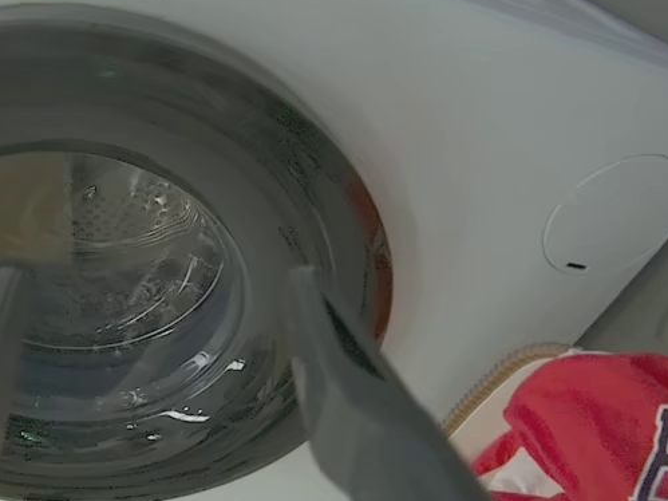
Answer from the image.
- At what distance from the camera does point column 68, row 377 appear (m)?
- 0.601 meters
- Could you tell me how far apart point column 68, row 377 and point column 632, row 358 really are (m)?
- 0.456 meters
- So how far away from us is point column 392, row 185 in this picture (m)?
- 0.508 meters
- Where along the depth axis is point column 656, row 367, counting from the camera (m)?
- 0.415 meters
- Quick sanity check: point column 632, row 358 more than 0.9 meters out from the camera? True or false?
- false
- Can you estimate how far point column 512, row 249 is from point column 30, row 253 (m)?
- 0.389 meters
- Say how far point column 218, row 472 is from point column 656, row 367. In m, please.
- 0.372 meters
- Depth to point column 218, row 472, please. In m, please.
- 0.616 meters
